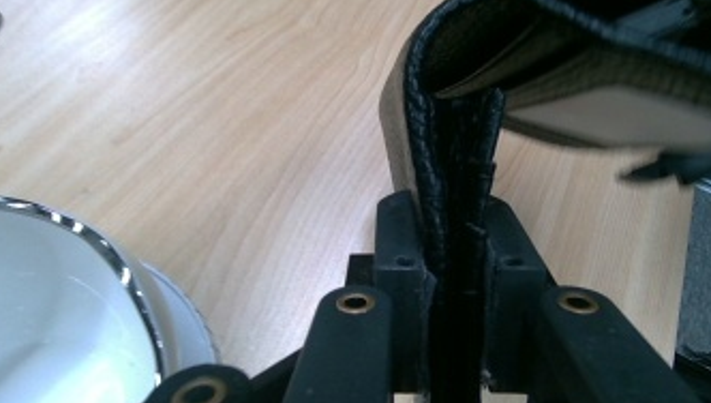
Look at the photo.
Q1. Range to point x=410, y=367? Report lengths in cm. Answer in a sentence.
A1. Point x=410, y=367 has a depth from the camera of 7.9cm.

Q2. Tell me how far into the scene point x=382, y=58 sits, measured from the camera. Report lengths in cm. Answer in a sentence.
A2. Looking through the camera, point x=382, y=58 is about 35.9cm away.

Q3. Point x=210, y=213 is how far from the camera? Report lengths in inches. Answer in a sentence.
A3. Measured from the camera, point x=210, y=213 is 11.1in away.

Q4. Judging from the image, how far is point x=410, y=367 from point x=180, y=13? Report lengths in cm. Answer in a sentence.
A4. The real-world distance between point x=410, y=367 and point x=180, y=13 is approximately 36.4cm.

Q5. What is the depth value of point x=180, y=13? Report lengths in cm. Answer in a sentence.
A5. Point x=180, y=13 has a depth from the camera of 36.7cm.

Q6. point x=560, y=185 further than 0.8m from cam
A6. no

